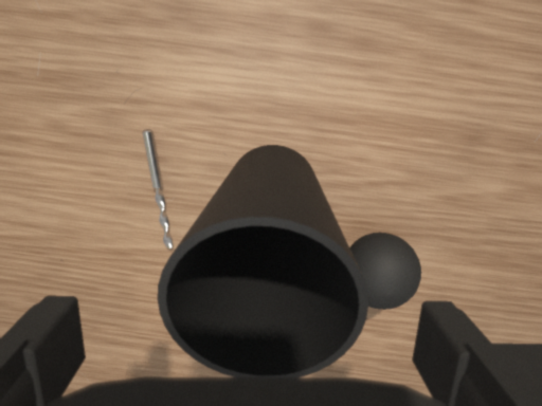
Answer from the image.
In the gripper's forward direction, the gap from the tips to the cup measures 74 mm.
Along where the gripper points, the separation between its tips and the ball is 80 mm.
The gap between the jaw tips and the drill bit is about 130 mm.
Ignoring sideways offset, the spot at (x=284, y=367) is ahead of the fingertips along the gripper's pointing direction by 24 mm.
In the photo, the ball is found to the right of the gripper.
